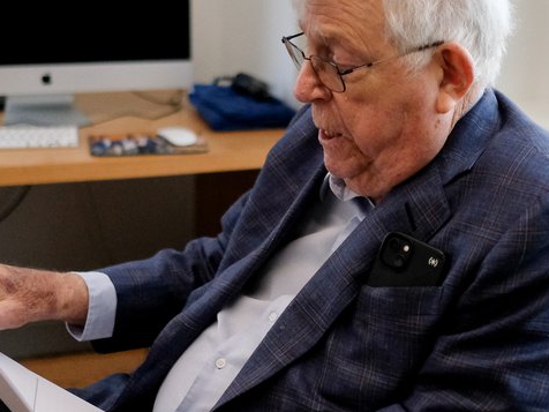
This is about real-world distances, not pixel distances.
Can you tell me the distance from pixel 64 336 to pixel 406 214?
2061mm

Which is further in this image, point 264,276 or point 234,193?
point 234,193

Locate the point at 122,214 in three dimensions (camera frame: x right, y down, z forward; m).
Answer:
(-0.43, 0.02, 3.11)

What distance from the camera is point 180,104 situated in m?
2.85

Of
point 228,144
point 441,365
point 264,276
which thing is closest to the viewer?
point 441,365

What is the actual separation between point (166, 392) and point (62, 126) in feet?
3.78

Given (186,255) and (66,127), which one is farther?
(66,127)

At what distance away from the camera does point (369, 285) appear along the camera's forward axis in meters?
1.28

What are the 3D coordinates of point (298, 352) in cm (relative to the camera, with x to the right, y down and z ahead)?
(3, 18, 131)

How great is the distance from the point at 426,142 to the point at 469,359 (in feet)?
0.90

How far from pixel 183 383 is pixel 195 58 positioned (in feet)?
5.86

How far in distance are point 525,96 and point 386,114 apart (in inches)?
45.7

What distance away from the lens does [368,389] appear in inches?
49.2

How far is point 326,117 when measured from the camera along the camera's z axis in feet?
4.42

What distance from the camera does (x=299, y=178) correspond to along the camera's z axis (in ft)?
5.08

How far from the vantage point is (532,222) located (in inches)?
46.5

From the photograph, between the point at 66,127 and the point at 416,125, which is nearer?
the point at 416,125

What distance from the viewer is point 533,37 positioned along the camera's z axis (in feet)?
7.61

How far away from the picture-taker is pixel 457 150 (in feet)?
4.26

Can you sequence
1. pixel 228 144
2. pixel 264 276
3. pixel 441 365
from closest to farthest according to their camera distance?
pixel 441 365, pixel 264 276, pixel 228 144

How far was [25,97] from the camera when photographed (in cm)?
264

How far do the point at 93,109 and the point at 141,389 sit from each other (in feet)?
4.47

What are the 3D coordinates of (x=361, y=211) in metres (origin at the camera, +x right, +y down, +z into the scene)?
(0.12, 0.01, 1.44)
